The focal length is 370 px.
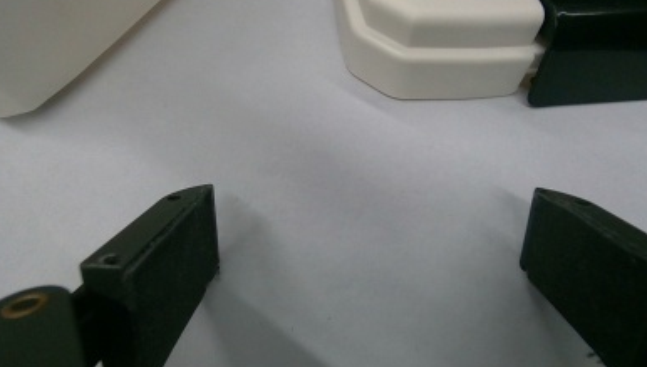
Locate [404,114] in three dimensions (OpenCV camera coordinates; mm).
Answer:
(27, -23, 122)

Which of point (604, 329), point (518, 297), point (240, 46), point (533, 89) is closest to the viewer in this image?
point (604, 329)

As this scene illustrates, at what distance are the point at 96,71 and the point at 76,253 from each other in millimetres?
70

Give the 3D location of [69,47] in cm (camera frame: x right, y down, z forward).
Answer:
(-8.2, -4.4, 11.8)

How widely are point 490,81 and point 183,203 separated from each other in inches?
3.94

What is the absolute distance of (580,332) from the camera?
6.8cm

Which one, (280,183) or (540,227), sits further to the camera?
(280,183)

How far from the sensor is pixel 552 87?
0.12m

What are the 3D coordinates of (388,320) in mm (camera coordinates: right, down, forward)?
(17, 35, 94)

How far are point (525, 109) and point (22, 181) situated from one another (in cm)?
16.4

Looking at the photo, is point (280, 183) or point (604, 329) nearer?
point (604, 329)

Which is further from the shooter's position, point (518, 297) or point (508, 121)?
point (508, 121)

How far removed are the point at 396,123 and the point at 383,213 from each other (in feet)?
0.11

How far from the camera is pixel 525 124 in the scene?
0.388 feet

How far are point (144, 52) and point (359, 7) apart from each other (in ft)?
0.27

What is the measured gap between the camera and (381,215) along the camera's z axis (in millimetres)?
106

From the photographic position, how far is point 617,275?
0.195 ft

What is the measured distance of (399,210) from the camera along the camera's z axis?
10.7 cm

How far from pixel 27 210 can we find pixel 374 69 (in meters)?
0.12

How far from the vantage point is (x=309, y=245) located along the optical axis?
10.3 cm

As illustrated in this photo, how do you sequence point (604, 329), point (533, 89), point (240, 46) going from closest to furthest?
point (604, 329) → point (533, 89) → point (240, 46)

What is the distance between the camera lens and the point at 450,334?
0.300ft

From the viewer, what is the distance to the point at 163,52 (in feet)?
0.45
